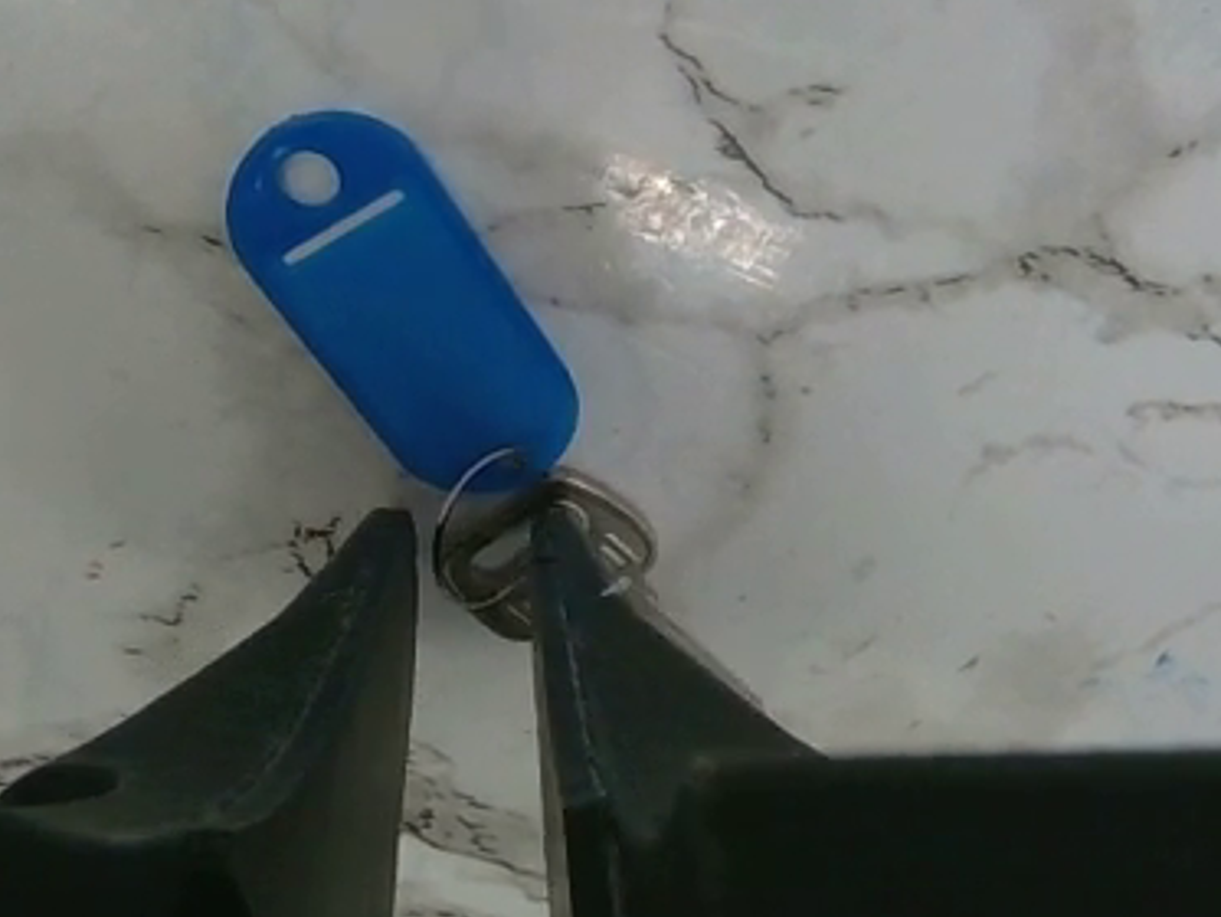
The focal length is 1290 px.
From this view, does the blue-headed key @ (351, 234) appear wider than 0.39 inches?
A: Yes
B: No
Answer:
A
Toward the silver key @ (482, 558) in the image: is the blue-headed key @ (351, 234) moved up or down?
A: up
B: down
Answer:
B
Pick right or left: which way should the blue-headed key @ (351, 234) move to be centred horizontally in this photo?
A: left
B: right
Answer:
B
